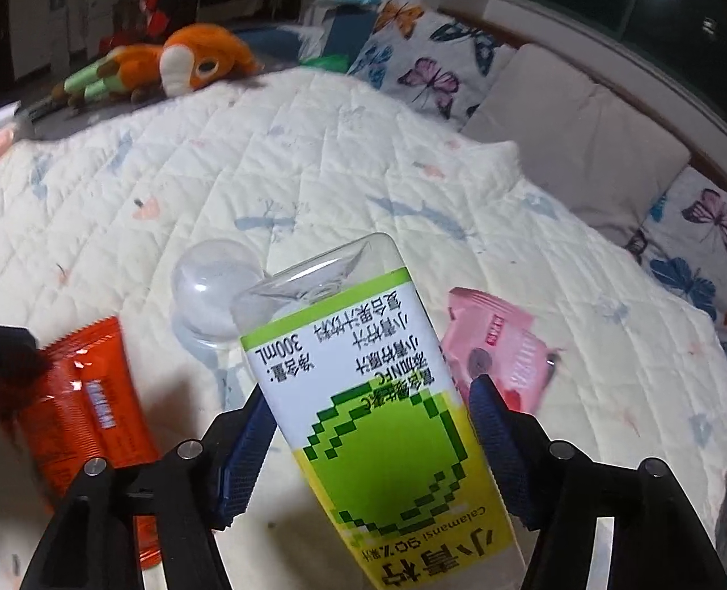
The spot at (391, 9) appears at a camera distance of 902 mm.
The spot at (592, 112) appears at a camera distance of 691 mm.
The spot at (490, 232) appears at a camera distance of 286 mm.
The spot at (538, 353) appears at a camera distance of 175 mm.
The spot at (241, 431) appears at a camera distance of 83 mm.
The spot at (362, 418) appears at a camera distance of 88 mm.
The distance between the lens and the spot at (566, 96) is 724 mm.
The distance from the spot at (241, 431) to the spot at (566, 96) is 1042 mm.
